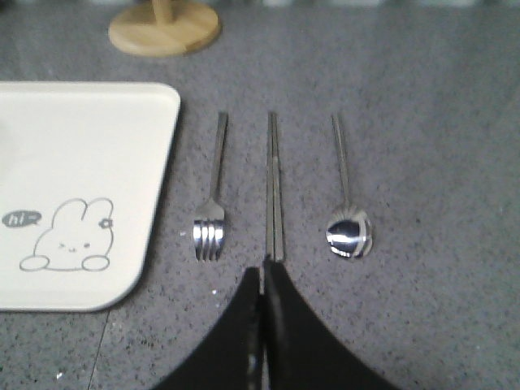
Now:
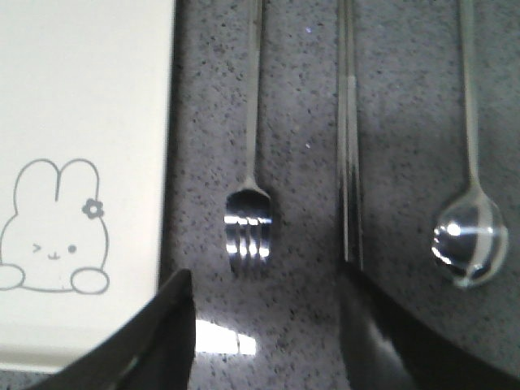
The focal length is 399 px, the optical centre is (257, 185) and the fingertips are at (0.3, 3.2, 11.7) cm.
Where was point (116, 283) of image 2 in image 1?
[114, 264]
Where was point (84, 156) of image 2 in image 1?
[105, 196]
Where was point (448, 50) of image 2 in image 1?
[331, 148]
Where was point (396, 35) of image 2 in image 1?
[301, 142]
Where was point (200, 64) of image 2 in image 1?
[186, 155]
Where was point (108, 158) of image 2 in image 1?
[121, 197]
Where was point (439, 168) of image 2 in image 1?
[329, 199]
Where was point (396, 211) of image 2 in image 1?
[305, 221]
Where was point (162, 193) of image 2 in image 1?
[153, 213]
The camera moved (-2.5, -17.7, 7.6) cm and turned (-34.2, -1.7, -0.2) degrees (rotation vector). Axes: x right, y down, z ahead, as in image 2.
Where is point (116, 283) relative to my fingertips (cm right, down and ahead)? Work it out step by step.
Same point in image 1: (114, 264)
Lens distortion: small
Without the rotation = (114, 264) rotated by (34.2, 1.7, 0.2) degrees = (119, 16)
Shift in y = 16 - 283 = -267 px
Pixels from centre = 16 - 185 = -169 px
Depth = (focal length * move down - pixels from centre * move ahead) / shift = (399 * (-17.7) - (-169) * 7.6) / (-267) = (-7062.3 - (-1284.4)) / (-267) = -5777.9 / (-267) = 21.6 cm
Right of the camera = (x - centre x) * depth / focal length = (116 - 257) * 21.6 / 399 = -7.6 cm
Down from the camera = (y - centre y) * depth / focal length = (283 - 185) * 21.6 / 399 = 5.3 cm
Offset = (right, down, depth) - fingertips = (-7.6, 5.3, 21.6) - (0.3, 3.2, 11.7) = (-7.9, 2.1, 9.9) cm
Between the fingers? no
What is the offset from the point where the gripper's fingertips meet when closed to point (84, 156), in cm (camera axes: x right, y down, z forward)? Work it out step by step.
Same point in image 1: (105, 196)
Lens distortion: small
Without the rotation = (105, 196) rotated by (34.2, 1.7, 0.2) degrees = (92, -69)
Shift in y = -69 - 156 = -225 px
Pixels from centre = -69 - 185 = -254 px
Depth = (focal length * move down - pixels from centre * move ahead) / shift = (399 * (-17.7) - (-254) * 7.6) / (-225) = (-7062.3 - (-1930.4)) / (-225) = -5131.9 / (-225) = 22.8 cm
Right of the camera = (x - centre x) * depth / focal length = (84 - 257) * 22.8 / 399 = -9.9 cm
Down from the camera = (y - centre y) * depth / focal length = (156 - 185) * 22.8 / 399 = -1.7 cm
Offset = (right, down, depth) - fingertips = (-9.9, -1.7, 22.8) - (0.3, 3.2, 11.7) = (-10.2, -4.9, 11.1) cm
Between the fingers? no
